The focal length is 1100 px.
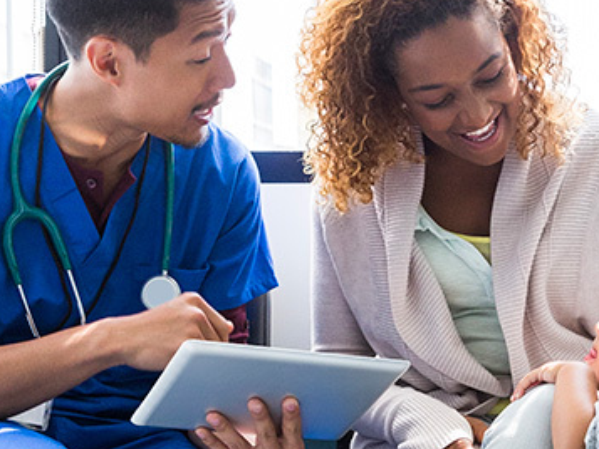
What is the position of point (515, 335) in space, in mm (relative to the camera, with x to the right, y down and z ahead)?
(296, 153, 1488)

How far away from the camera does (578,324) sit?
1.55m

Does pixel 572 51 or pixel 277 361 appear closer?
pixel 277 361

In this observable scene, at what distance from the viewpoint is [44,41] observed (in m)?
2.18

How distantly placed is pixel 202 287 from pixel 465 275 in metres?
0.37

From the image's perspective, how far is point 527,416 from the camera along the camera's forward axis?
125 cm

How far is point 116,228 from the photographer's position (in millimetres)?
1487

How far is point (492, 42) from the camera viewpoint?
1469 millimetres

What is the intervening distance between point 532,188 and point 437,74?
23 centimetres

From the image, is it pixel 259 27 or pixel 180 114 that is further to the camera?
pixel 259 27

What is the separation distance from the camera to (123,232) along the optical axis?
1.49m

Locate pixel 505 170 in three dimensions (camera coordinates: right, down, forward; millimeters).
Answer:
(296, -78, 1564)

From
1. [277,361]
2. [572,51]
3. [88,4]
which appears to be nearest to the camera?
[277,361]

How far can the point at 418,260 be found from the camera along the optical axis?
156cm

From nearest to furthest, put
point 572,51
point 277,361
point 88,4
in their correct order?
point 277,361
point 88,4
point 572,51

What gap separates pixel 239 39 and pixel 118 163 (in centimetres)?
68

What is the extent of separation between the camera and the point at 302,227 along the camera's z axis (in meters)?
2.07

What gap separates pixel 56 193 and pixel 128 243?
118 mm

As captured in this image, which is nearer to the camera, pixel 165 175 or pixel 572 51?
pixel 165 175

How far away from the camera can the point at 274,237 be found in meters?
2.07

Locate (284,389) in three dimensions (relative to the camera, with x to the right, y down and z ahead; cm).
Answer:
(-2, 19, 123)

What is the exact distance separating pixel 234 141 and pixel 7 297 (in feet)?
1.30

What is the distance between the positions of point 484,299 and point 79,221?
0.57 metres
